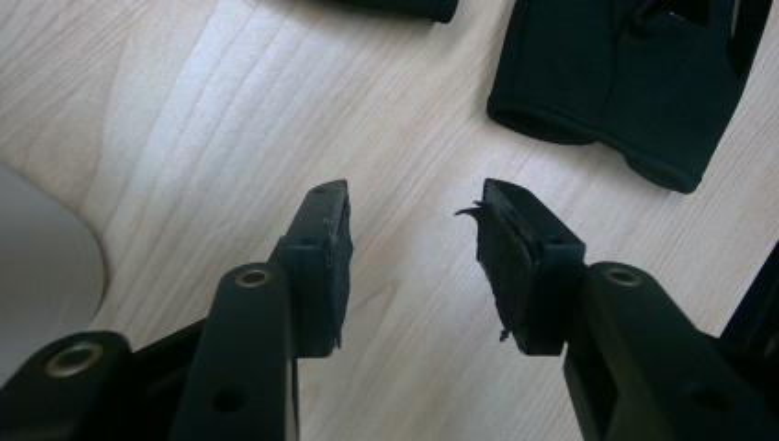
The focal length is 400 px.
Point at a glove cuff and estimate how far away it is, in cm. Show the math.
Location: (623, 90)
Edges: (509, 27), (737, 100)
Span in the image = √((737 - 509)² + (100 - 27)²) = 239 px
True span ≈ 9.4 cm
Depth = focal length · true span / span in the image = 400 · 9.4 / 239 = 15.7 cm
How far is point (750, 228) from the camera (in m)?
0.167
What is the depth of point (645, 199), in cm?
16.3
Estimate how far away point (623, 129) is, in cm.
15.3
